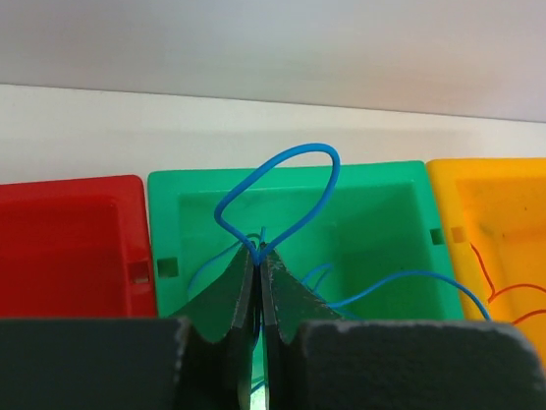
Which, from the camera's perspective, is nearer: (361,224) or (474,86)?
(361,224)

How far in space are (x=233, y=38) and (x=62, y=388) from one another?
0.192 meters

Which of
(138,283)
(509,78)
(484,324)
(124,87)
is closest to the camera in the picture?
(484,324)

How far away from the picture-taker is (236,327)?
71 millimetres

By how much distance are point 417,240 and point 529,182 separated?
79 mm

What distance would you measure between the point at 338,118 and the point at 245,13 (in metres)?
0.106

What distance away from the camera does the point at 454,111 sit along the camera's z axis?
0.292 m

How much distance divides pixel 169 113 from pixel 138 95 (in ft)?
0.068

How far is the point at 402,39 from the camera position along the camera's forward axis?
0.209m

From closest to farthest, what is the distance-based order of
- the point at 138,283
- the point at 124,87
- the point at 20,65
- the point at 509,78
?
the point at 138,283
the point at 20,65
the point at 124,87
the point at 509,78

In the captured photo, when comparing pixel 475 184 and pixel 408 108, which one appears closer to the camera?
pixel 475 184

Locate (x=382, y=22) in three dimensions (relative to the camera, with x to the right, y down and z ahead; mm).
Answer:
(55, -91, 194)

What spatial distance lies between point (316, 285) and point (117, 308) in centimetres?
10.1

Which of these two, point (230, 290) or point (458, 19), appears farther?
point (458, 19)

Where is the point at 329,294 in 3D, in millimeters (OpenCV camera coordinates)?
(30, 48, 208)

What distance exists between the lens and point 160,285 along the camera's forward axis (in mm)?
126

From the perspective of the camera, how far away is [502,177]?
182mm

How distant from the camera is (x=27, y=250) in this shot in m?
0.169

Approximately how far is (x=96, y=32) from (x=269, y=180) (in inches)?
4.47

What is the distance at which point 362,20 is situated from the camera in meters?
0.191

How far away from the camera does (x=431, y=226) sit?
0.161 meters

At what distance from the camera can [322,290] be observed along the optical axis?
0.682ft

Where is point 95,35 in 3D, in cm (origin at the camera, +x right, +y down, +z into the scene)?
(-8.5, -8.1, 18.1)
